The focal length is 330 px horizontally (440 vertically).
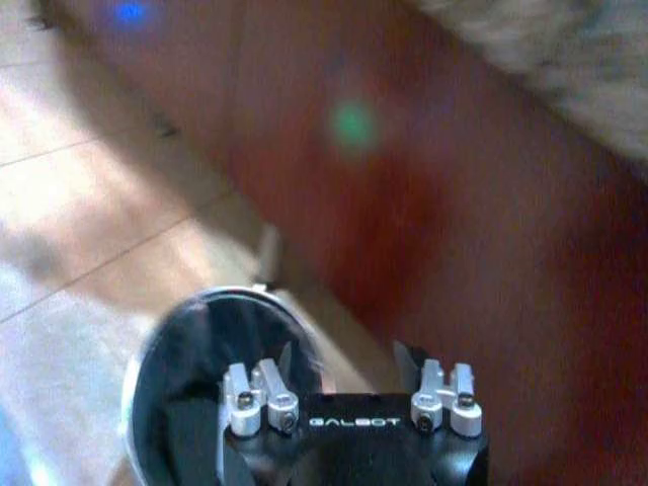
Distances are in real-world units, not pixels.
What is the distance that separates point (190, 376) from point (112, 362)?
0.25m

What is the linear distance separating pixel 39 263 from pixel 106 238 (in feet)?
0.39

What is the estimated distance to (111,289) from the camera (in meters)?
0.67

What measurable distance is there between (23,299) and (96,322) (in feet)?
0.41

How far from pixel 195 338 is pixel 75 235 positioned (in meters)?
0.47

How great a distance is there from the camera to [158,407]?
44.3 cm

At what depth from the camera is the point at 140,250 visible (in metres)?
0.73

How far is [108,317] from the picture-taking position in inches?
25.13

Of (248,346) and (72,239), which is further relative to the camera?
(72,239)

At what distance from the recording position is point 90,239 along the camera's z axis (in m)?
0.70

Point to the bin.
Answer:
(197, 394)

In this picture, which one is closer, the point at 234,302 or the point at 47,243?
the point at 234,302

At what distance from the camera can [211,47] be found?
1.716 ft

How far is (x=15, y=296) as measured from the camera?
59.9cm

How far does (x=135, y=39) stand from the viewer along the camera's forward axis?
2.058 ft

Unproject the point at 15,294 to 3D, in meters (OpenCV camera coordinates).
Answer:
(-0.578, 0.059, 0.600)

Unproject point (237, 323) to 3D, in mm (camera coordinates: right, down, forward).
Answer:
(-115, 69, 416)
